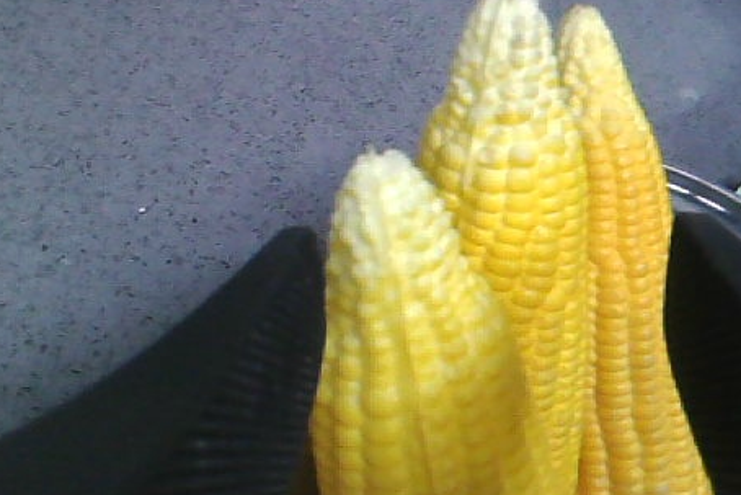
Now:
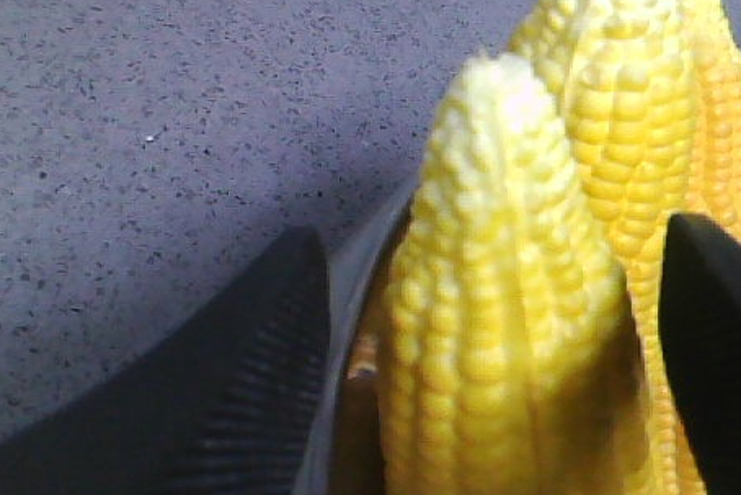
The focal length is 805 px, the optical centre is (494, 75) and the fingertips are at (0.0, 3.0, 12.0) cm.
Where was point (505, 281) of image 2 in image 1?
[394, 333]
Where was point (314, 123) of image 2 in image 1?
[295, 189]
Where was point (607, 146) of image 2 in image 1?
[505, 214]
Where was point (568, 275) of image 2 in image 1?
[447, 326]
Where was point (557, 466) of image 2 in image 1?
[446, 484]
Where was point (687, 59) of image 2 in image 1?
[573, 137]
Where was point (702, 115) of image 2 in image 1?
[611, 179]
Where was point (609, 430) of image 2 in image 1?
[492, 453]
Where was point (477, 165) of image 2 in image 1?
[365, 241]
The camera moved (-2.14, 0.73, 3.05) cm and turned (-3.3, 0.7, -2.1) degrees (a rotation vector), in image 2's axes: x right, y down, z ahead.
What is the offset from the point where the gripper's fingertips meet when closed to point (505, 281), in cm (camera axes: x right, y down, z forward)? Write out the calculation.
Same point in image 1: (394, 333)
Lens distortion: small
Corrected for the turn = (394, 333) rotated by (3.3, -0.7, 2.1) degrees = (377, 279)
Parallax in x = 377 - 505 = -128 px
Pixels from centre = 377 - 494 = -117 px
Depth = (focal length × move right - pixels from centre × move ahead) / parallax = (805 × (-2.14) - (-117) × 3.05) / (-128) = (-1722.7 - (-356.85)) / (-128) = -1365.85 / (-128) = 10.7 cm
Right of the camera = (x - centre x) × depth / focal length = (505 - 494) × 10.7 / 805 = 0.1 cm
Down from the camera = (y - centre y) × depth / focal length = (281 - 75) × 10.7 / 805 = 2.7 cm
From the fingertips = (right, down, depth) - fingertips = (0.1, 2.7, 10.7) - (0.0, 3.0, 12.0) = (0.1, -0.3, -1.3) cm
If I closed now, would that point be between the fingertips? yes
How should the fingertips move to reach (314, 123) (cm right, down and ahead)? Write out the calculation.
Same point in image 1: (295, 189)
Lens distortion: small
Corrected for the turn = (295, 189) rotated by (3.3, -0.7, 2.1) degrees = (283, 135)
Parallax in x = 283 - 314 = -31 px
Pixels from centre = 283 - 494 = -211 px
Depth = (focal length × move right - pixels from centre × move ahead) / parallax = (805 × (-2.14) - (-211) × 3.05) / (-31) = (-1722.7 - (-643.55)) / (-31) = -1079.15 / (-31) = 34.8 cm
Right of the camera = (x - centre x) × depth / focal length = (314 - 494) × 34.8 / 805 = -7.8 cm
Down from the camera = (y - centre y) × depth / focal length = (123 - 75) × 34.8 / 805 = 2.1 cm
From the fingertips = (right, down, depth) - fingertips = (-7.8, 2.1, 34.8) - (0.0, 3.0, 12.0) = (-7.8, -0.9, 22.8) cm
If I closed now, would that point be between the fingertips? no
